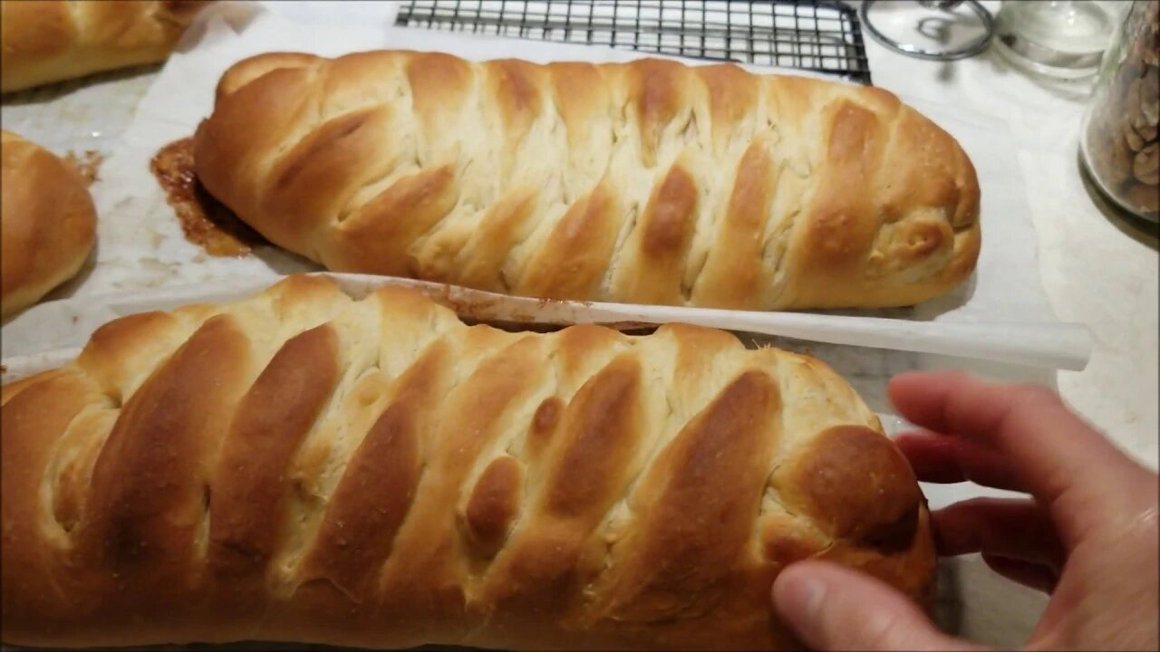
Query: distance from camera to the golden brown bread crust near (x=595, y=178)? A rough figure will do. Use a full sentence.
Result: The camera is separated from the golden brown bread crust near (x=595, y=178) by 477 mm.
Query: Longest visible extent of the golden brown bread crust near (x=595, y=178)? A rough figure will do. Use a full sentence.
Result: Judging from the image, the golden brown bread crust near (x=595, y=178) is about 320 mm long.
